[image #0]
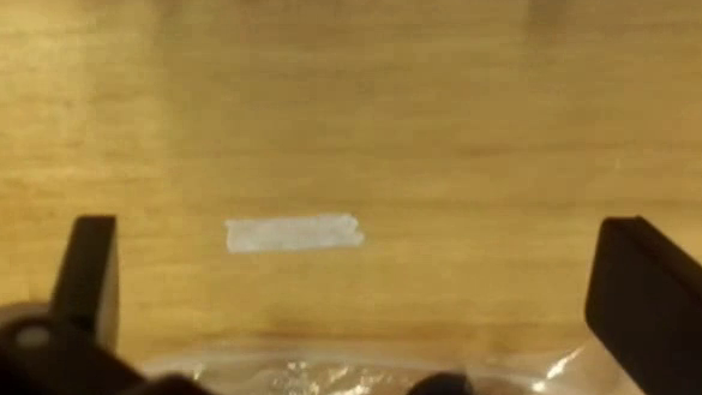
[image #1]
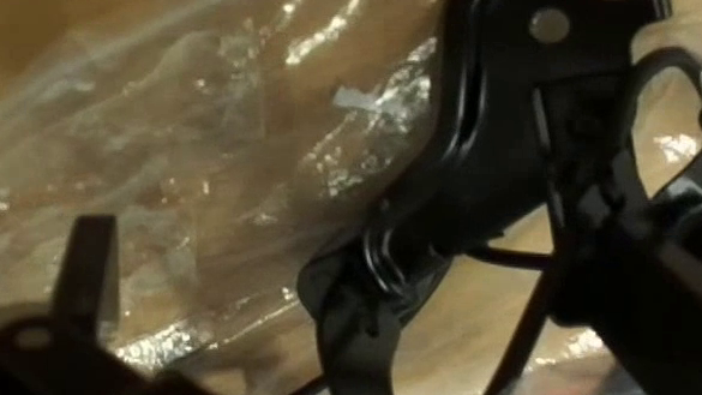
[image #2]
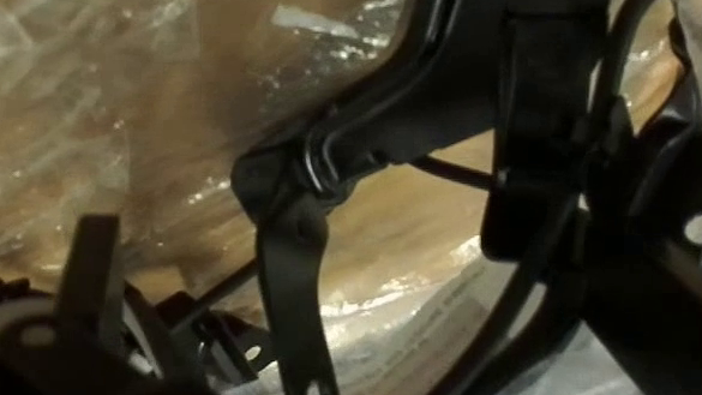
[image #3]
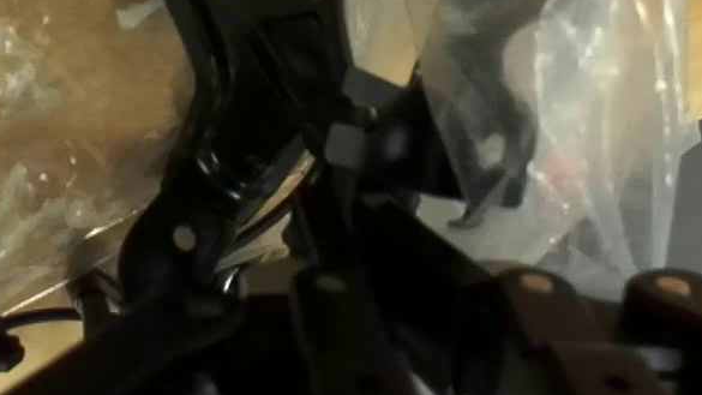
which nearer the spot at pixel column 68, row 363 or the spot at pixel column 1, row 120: spot at pixel column 68, row 363
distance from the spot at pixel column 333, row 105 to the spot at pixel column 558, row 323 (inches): 2.2
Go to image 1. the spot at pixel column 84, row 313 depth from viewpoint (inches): 4.7
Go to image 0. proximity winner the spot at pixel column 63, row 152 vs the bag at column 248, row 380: spot at pixel column 63, row 152
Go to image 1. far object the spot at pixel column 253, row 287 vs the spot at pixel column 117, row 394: spot at pixel column 253, row 287
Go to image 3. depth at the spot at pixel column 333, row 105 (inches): 6.1
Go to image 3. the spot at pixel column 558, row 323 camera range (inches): 4.8
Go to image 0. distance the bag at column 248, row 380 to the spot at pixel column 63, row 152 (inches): 4.2
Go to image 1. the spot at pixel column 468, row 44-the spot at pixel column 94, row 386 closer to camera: spot at pixel column 94, row 386
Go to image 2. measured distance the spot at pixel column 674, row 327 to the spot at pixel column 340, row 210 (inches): 5.2
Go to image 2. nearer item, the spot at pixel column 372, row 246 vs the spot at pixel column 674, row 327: spot at pixel column 674, row 327
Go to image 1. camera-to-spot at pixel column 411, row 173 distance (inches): 7.7
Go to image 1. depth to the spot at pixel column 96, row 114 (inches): 6.8
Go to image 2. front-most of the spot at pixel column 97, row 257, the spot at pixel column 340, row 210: spot at pixel column 97, row 257
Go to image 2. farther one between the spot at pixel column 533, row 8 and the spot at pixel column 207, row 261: spot at pixel column 207, row 261
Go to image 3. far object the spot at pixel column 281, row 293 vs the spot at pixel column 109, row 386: spot at pixel column 281, row 293
